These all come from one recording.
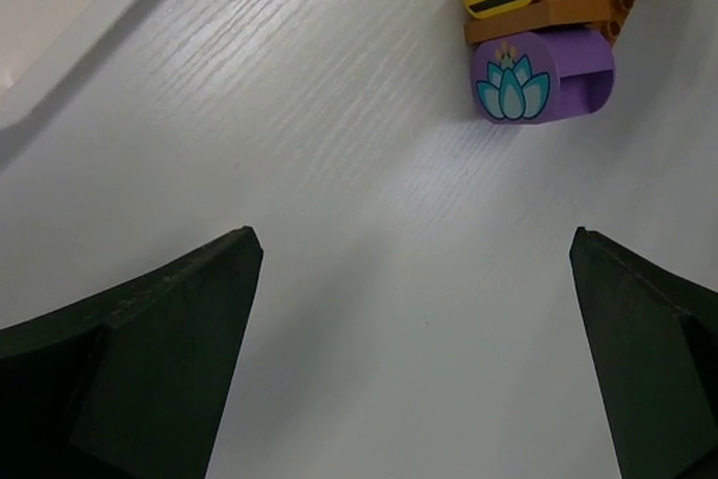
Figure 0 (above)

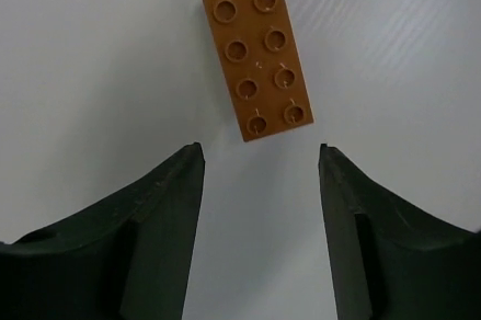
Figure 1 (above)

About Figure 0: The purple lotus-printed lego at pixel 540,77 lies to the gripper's right.
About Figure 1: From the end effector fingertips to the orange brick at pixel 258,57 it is 41 mm.
